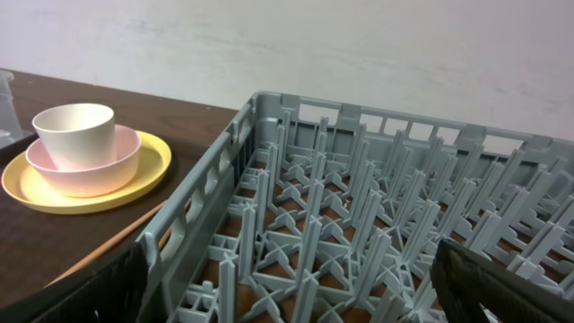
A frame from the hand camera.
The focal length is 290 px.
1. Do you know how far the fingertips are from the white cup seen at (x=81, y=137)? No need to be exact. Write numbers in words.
three hundred one millimetres
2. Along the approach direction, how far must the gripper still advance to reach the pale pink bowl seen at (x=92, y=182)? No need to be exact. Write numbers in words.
two hundred eleven millimetres
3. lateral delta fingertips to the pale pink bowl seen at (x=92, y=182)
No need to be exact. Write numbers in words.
left by two hundred sixteen millimetres
